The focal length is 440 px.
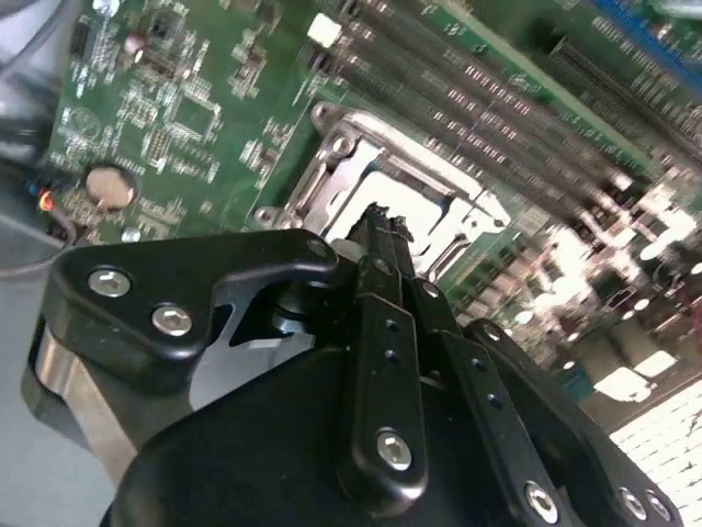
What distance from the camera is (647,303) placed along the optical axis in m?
0.221

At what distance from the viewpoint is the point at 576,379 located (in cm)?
25.1

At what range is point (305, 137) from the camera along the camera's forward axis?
184mm

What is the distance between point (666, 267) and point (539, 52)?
0.397ft

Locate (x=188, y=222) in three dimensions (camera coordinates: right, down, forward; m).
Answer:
(-0.077, -0.019, 0.209)

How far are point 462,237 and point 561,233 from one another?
47 mm

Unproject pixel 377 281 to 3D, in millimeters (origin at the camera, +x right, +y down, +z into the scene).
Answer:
(8, 5, 115)

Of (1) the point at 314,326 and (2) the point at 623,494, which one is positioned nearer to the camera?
(2) the point at 623,494

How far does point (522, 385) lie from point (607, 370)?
15.1 centimetres

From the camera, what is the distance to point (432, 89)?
0.552 feet

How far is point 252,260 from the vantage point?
9.4cm

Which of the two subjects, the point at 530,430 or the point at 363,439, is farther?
the point at 530,430

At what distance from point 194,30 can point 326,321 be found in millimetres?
125

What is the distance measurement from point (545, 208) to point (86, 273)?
0.184m

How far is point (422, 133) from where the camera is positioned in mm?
179

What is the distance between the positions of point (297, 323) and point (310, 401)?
0.124 ft

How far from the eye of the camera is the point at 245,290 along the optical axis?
0.092 metres

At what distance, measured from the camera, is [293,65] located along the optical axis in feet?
0.550

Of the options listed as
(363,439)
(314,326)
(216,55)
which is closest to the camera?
(363,439)

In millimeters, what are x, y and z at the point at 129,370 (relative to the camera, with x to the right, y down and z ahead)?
(-34, 17, 67)

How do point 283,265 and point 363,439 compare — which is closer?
point 363,439

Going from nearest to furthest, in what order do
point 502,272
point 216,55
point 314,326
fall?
1. point 314,326
2. point 216,55
3. point 502,272

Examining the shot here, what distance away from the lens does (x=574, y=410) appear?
9.8 centimetres
